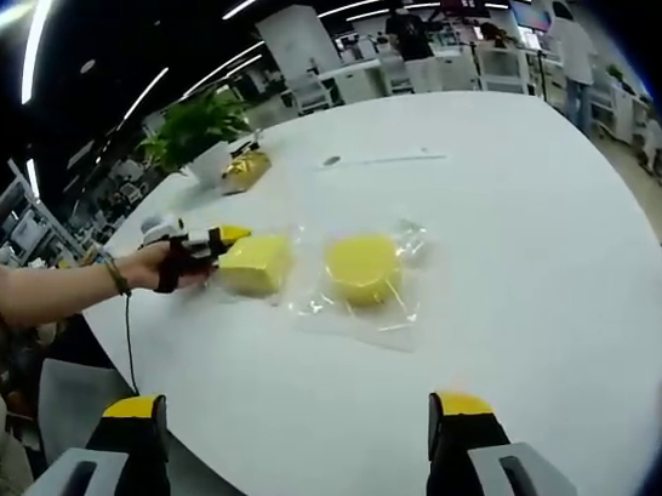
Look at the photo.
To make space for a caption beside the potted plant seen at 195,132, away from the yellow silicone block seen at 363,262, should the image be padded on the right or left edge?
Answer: left
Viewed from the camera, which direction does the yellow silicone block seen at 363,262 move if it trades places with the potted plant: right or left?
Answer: left
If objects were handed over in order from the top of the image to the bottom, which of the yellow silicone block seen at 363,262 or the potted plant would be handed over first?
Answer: the potted plant
